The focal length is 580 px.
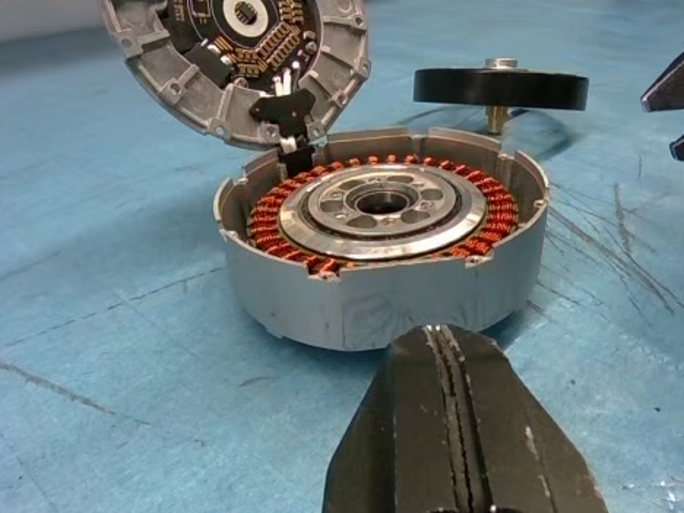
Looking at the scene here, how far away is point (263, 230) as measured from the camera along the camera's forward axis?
16.2cm

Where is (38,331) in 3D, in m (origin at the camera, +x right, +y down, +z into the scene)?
(-0.087, 0.022, 0.171)

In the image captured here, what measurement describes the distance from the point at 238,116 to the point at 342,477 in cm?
13.2

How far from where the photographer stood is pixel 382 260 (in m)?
0.146

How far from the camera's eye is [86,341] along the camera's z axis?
0.166m

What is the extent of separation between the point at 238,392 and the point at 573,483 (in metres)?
0.098

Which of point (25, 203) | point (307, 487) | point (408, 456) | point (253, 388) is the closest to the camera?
point (408, 456)

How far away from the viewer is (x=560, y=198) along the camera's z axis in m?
0.215

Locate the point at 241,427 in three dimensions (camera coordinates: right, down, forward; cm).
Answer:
(-2.3, 4.0, 13.5)

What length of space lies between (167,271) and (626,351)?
0.142 m

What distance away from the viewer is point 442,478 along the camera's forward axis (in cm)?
6.2

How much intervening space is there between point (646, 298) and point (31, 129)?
315 mm

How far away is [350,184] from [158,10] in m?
0.070

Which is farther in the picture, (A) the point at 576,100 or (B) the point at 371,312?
(A) the point at 576,100

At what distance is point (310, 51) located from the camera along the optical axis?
7.19 inches

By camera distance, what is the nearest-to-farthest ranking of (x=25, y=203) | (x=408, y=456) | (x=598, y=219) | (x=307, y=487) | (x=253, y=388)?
(x=408, y=456) < (x=307, y=487) < (x=253, y=388) < (x=598, y=219) < (x=25, y=203)

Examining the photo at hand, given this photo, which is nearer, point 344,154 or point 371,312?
point 371,312

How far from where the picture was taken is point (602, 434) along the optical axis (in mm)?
120

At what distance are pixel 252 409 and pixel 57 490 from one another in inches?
1.72

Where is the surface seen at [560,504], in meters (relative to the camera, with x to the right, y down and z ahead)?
(0.024, 0.027, 0.059)

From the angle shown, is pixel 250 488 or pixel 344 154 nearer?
pixel 250 488

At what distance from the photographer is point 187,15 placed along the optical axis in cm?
16.5

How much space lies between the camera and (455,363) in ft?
0.272
